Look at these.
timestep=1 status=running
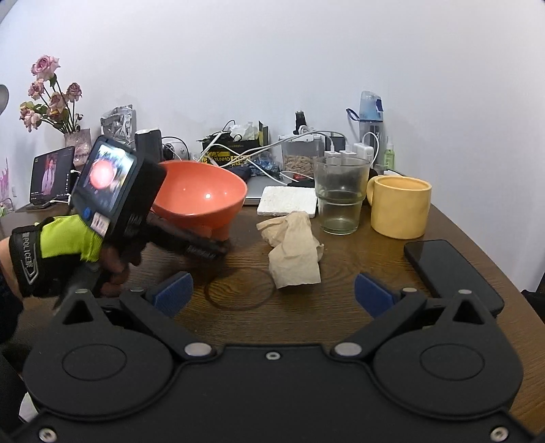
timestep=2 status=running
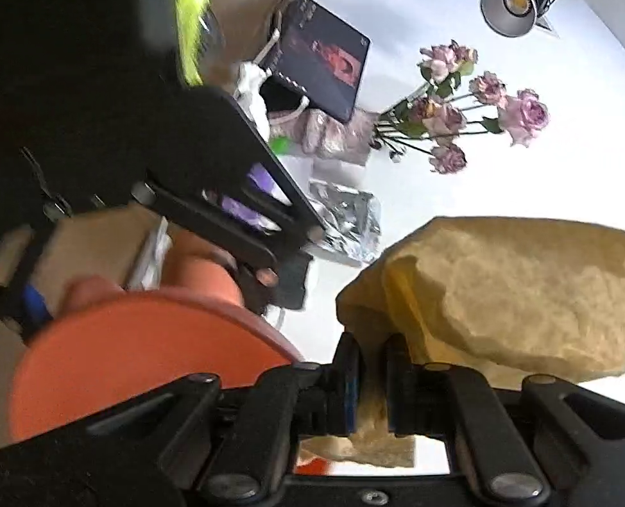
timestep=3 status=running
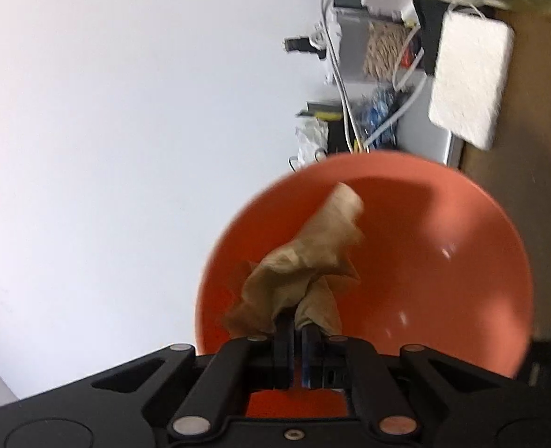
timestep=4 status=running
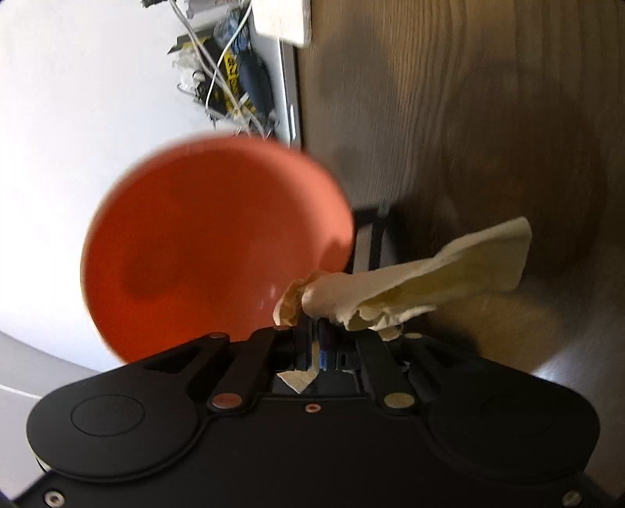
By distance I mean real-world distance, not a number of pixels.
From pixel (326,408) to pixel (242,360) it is 0.030 m.
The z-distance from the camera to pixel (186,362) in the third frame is 0.083 m.
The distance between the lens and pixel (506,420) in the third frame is 0.046 m.
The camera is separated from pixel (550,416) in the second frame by 0.073 m.
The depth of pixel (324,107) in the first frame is 0.732 m.
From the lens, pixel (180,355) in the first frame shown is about 0.055 m away.
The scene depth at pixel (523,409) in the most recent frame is 0.046 m.
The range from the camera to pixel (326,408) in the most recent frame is 0.056 m.
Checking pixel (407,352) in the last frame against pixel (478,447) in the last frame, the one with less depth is pixel (478,447) in the last frame.
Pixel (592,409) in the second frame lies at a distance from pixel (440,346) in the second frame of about 0.045 m.
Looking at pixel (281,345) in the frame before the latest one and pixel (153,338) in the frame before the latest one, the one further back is pixel (153,338) in the frame before the latest one.
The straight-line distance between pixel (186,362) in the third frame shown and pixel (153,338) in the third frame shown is 1.200 m.
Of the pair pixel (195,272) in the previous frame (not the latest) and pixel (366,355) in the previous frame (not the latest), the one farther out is pixel (195,272) in the previous frame (not the latest).
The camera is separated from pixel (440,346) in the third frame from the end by 0.115 m.
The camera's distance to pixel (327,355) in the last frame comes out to 0.098 m.
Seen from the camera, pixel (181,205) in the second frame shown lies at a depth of 0.158 m.
